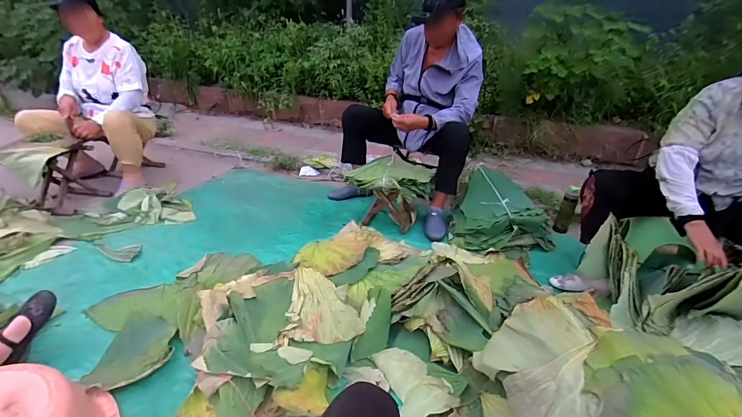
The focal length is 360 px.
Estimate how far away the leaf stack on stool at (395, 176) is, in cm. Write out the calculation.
Edge pixels: (348, 171), (427, 199)
Real span across the view ~ 41.2 cm
Span in the image = sqrt((427 - 348)**2 + (199 - 171)**2) = 84 px
Distance = focal length * real span / span in the image = 360 * 41.2 / 84 = 176.6 cm
